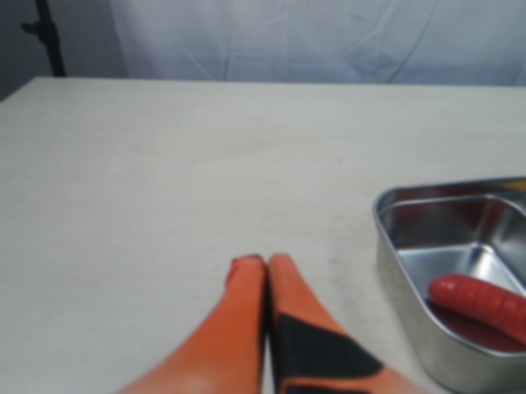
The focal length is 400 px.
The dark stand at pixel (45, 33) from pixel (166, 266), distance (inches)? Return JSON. {"answer_in": 20.6}
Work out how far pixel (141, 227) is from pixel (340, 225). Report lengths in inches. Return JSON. {"answer_in": 7.4}
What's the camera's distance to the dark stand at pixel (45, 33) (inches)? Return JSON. {"answer_in": 26.2}
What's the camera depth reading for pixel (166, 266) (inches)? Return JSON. {"answer_in": 13.5}
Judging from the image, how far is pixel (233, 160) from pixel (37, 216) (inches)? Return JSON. {"answer_in": 8.2}
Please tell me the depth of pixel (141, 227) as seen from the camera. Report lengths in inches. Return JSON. {"answer_in": 15.0}
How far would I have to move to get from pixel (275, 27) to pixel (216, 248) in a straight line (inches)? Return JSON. {"answer_in": 17.3}
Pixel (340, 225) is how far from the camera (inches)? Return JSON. {"answer_in": 15.1}
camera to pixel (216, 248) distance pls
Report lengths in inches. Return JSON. {"answer_in": 14.2}
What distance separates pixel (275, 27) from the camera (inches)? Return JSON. {"answer_in": 26.2}
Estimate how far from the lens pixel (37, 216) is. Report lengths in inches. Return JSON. {"answer_in": 15.5}
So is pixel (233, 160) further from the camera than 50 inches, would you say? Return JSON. {"answer": false}
